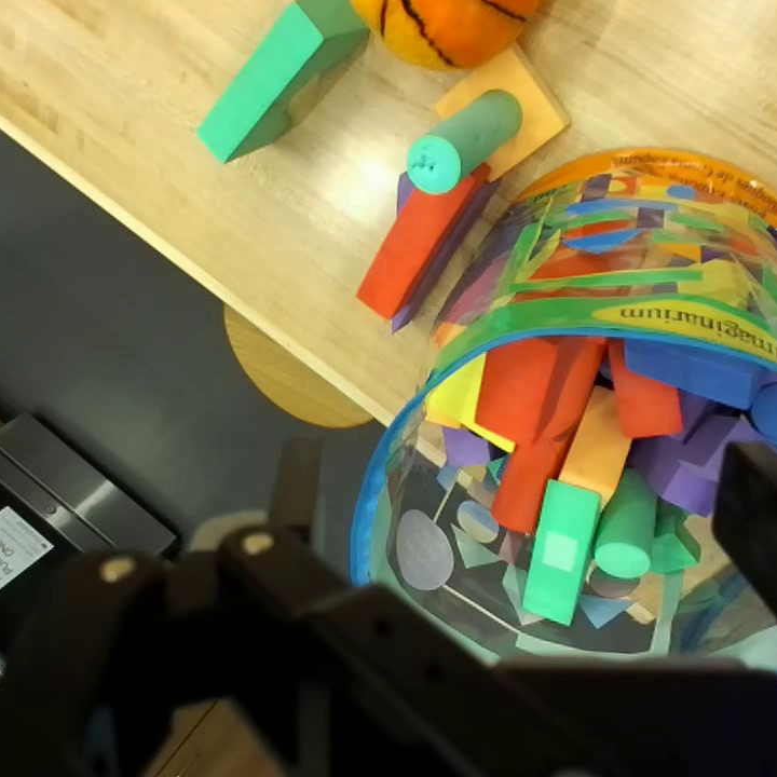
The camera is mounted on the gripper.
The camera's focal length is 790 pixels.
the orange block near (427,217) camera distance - 60 cm
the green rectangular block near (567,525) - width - 4 cm
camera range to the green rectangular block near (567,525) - 56 cm
